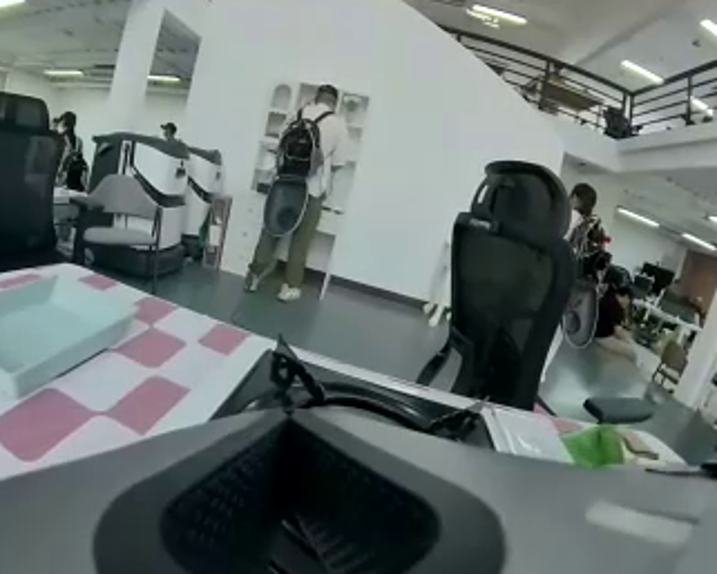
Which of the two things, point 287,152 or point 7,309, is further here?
point 287,152

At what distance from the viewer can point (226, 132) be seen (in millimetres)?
2900

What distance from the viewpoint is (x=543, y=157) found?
9.905 ft

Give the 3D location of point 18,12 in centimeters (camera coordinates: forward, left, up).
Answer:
(188.5, 387.5, 325.8)

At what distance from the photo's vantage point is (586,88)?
394.2cm

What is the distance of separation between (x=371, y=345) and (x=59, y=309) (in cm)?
205.5

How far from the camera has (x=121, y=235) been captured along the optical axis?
1.789 meters

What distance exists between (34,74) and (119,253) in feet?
13.836

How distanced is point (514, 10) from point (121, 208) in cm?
567.5

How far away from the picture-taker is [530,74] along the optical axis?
4016 millimetres

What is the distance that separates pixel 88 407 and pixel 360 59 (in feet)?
11.093

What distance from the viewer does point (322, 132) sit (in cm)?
221.2

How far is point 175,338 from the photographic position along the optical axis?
0.412 meters

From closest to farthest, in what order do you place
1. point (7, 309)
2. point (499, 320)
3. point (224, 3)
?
point (7, 309)
point (499, 320)
point (224, 3)

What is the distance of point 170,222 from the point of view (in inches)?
89.10

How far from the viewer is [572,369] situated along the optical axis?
291.9cm

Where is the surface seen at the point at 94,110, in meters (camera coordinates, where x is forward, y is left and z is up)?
(3.146, 3.362, 2.293)

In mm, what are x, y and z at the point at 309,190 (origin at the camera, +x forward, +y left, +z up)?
(2351, 346, 699)

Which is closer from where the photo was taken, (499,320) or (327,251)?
(499,320)

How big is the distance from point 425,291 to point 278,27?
2.984 m

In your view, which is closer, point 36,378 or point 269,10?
point 36,378

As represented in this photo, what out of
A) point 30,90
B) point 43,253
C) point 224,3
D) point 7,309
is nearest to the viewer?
point 7,309

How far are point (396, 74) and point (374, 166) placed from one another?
0.904 meters
